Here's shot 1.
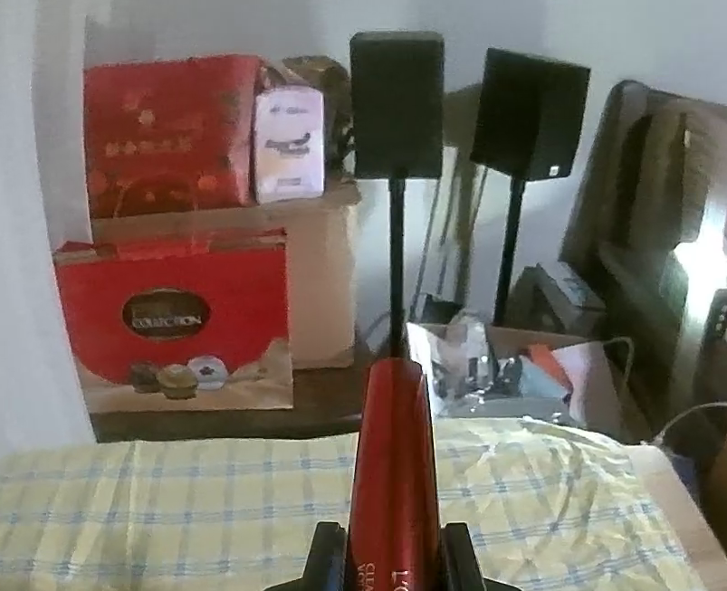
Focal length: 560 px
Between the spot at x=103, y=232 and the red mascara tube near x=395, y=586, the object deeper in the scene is the spot at x=103, y=232.
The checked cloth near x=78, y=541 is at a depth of 33 cm.
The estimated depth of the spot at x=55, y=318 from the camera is 56 cm.
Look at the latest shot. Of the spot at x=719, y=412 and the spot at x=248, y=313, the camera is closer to the spot at x=719, y=412.
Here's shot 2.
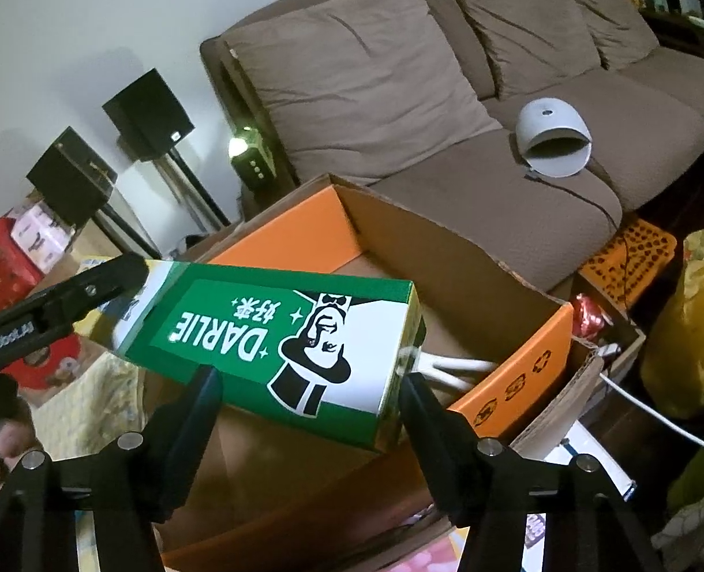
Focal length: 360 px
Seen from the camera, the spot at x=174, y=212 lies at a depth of 108 cm.
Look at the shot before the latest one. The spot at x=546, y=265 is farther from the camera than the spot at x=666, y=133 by 24 cm.
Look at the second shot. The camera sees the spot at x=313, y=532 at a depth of 13 cm.
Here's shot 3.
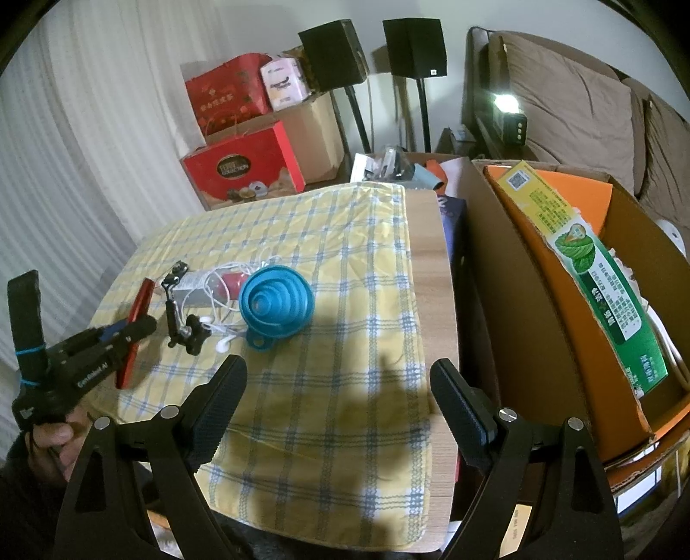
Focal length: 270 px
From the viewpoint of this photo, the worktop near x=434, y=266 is 25 cm away.
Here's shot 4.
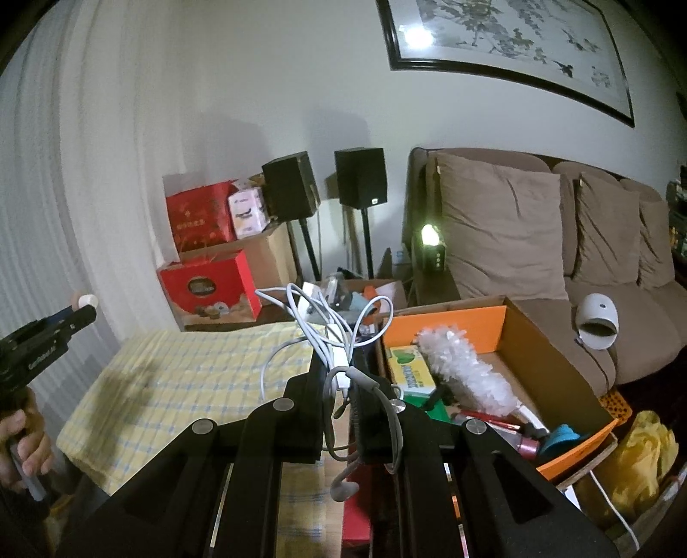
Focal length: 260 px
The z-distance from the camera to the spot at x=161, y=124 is 71 cm.
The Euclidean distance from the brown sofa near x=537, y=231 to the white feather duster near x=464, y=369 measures 78 cm.
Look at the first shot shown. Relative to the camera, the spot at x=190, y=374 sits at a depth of 73 cm.
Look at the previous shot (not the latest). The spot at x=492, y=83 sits 58 cm from the camera.
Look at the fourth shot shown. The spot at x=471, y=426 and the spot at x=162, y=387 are 52 cm apart.
